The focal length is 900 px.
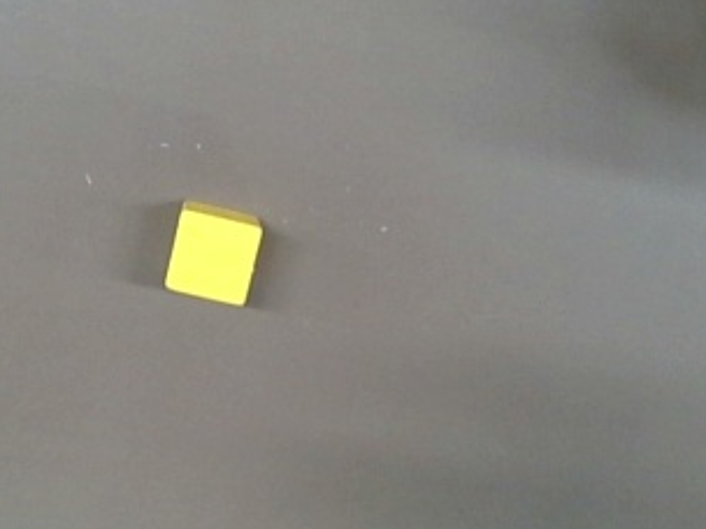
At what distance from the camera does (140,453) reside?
60.1 cm

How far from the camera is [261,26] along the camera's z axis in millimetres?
555

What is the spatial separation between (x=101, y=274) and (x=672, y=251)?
1.218 feet

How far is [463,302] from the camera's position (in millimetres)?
609

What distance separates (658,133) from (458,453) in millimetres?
245

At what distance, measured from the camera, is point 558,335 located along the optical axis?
24.50 inches

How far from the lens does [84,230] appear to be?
56.5cm

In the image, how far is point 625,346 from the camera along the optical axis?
0.63m

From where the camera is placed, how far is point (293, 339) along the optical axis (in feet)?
1.97

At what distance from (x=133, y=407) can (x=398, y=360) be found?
180mm

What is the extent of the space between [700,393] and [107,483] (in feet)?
1.32

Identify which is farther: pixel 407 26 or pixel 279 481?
pixel 279 481

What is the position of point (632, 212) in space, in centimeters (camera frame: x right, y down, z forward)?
(17.6, -3.4, 61.2)

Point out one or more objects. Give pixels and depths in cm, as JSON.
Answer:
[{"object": "block", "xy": [214, 254], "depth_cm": 54.5}]

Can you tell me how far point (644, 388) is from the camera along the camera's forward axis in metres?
0.64

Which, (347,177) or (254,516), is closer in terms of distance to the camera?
(347,177)

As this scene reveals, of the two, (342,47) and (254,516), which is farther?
(254,516)

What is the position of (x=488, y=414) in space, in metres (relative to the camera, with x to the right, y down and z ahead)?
(0.088, 0.100, 0.627)
